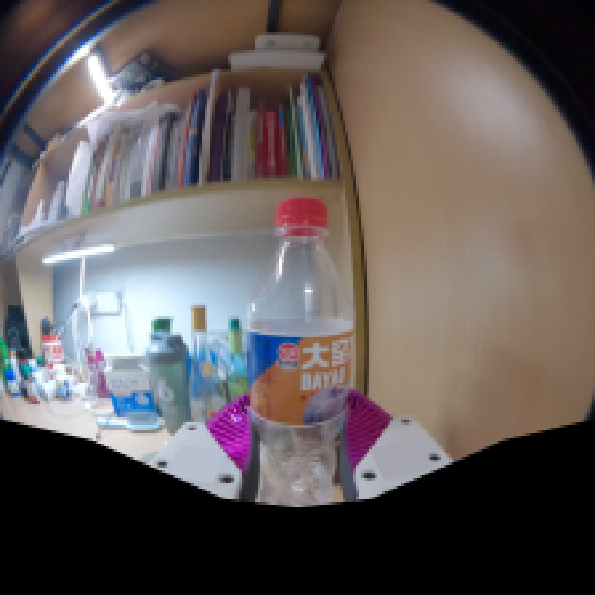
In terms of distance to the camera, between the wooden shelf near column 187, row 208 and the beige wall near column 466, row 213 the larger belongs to the wooden shelf.
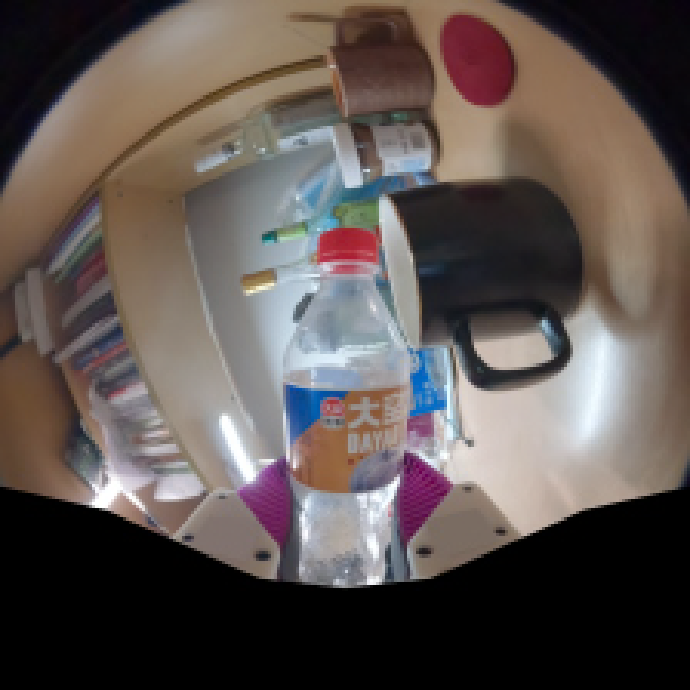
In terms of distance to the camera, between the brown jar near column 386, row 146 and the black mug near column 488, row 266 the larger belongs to the brown jar.
